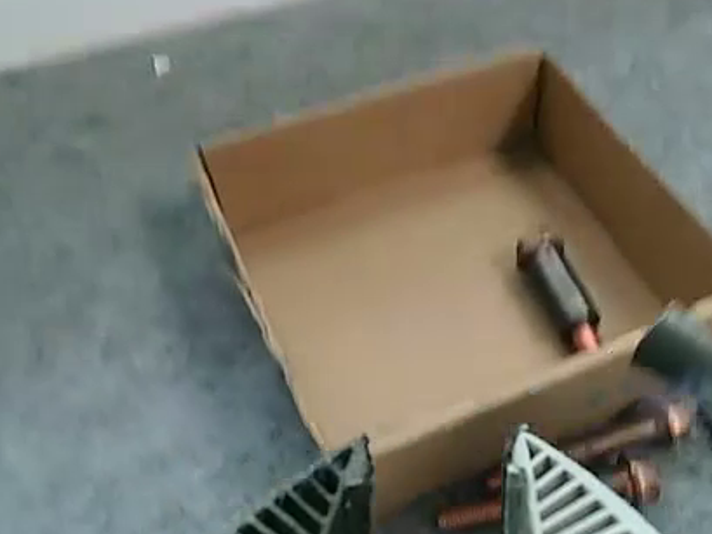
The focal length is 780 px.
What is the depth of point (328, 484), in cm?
12.3
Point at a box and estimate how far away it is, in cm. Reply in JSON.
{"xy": [373, 213], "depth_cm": 35.1}
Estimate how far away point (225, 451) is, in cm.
28.6
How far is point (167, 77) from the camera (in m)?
0.418
